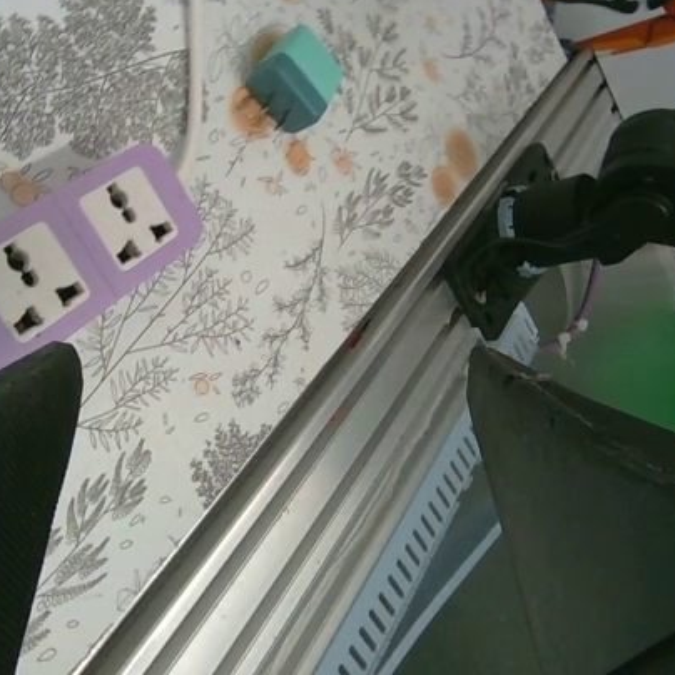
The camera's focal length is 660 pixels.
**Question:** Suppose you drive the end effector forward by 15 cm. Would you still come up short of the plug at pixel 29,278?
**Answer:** No

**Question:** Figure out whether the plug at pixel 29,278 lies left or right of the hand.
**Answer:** Left

